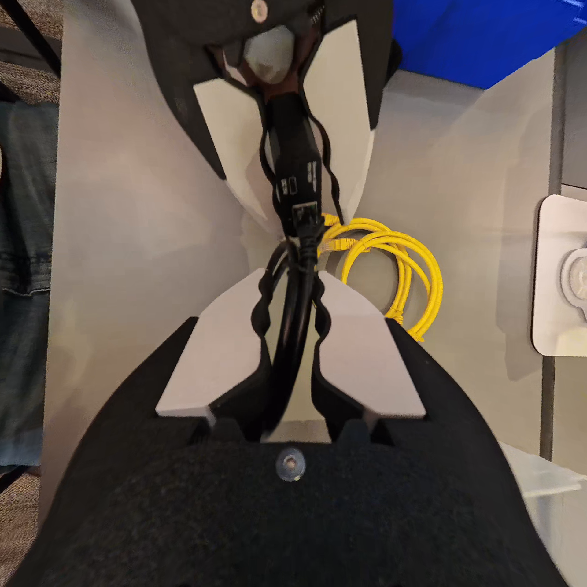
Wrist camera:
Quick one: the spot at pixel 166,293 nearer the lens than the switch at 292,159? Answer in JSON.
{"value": false}
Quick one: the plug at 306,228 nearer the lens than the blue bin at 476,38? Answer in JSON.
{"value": true}
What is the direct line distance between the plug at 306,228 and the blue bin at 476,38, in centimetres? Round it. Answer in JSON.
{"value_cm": 31}
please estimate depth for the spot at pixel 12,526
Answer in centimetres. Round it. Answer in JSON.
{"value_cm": 75}
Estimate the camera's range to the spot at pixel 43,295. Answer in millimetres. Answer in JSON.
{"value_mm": 263}
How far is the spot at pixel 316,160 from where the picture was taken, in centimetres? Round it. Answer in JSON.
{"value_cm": 12}
